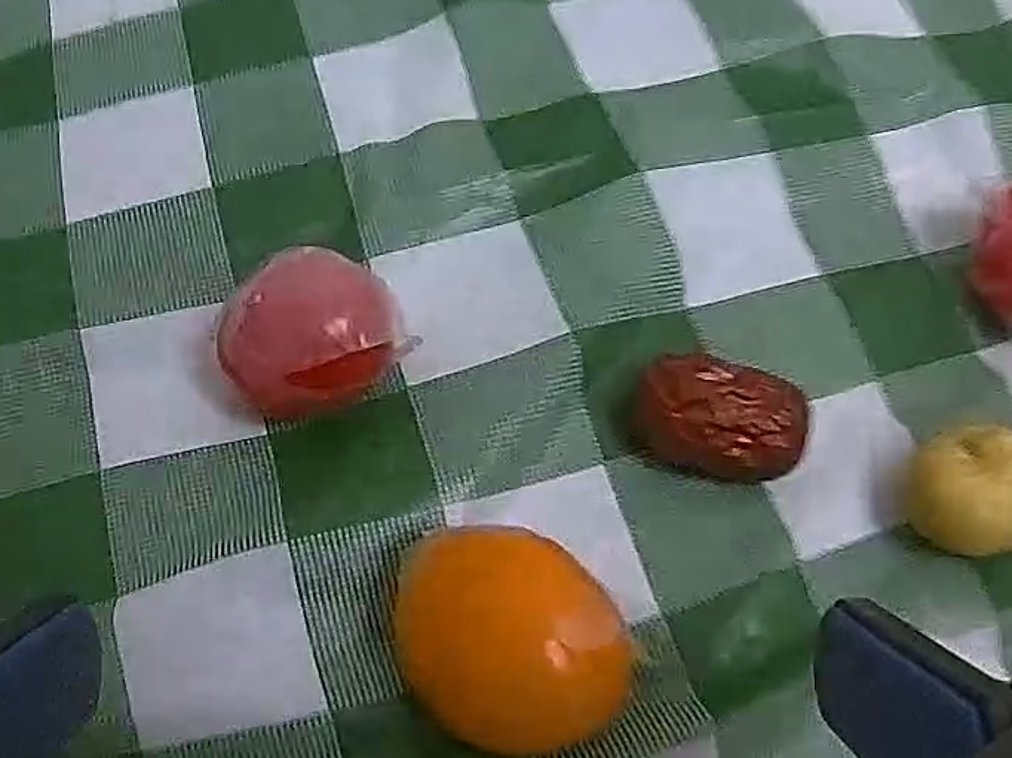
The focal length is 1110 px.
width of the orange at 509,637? 3.7 cm.
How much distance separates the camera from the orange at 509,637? 16.3 cm.
